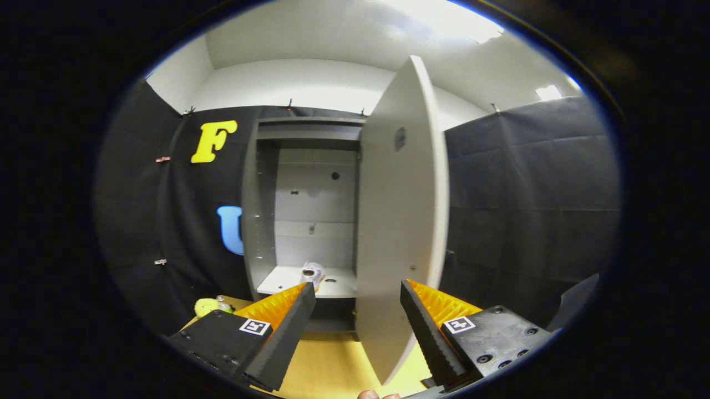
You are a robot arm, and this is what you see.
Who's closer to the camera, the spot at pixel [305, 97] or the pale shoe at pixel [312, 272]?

The pale shoe at pixel [312, 272] sits closer.

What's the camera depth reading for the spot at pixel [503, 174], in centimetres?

Approximately 69.8 centimetres.

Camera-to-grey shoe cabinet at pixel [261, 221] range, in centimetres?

That's 55.4 centimetres.

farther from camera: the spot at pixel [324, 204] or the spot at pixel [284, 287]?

That would be the spot at pixel [324, 204].

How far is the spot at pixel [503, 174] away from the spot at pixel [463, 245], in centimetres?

Roughly 51.8 centimetres in a straight line.

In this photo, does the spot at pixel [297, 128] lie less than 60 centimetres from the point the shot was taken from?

Yes

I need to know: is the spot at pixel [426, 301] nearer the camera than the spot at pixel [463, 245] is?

Yes

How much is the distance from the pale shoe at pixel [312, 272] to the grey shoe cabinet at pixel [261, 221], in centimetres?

Around 27.4 centimetres, point to point.

